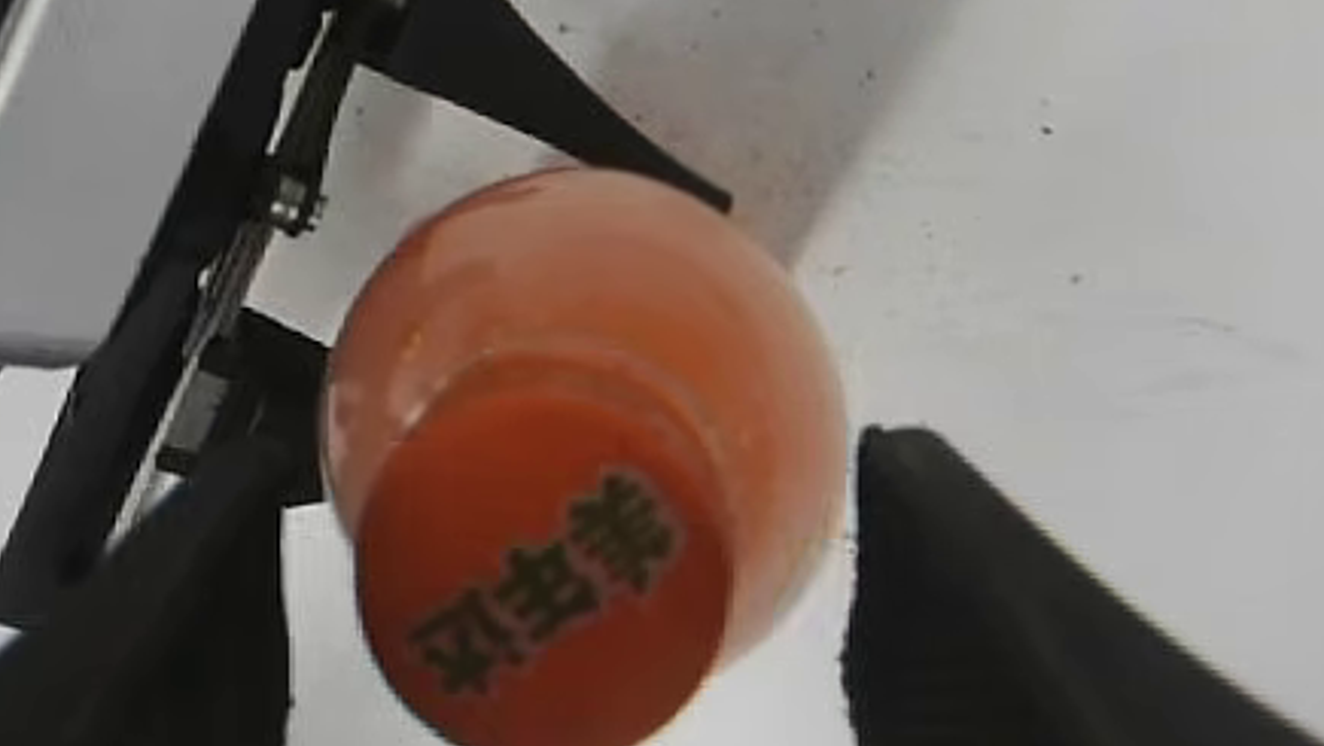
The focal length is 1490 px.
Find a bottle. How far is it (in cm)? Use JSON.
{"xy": [588, 433], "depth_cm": 11.4}
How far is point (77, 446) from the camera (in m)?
0.24
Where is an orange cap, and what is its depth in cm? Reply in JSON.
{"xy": [540, 537], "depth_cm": 11.2}
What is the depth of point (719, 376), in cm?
14.0
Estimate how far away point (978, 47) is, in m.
0.34
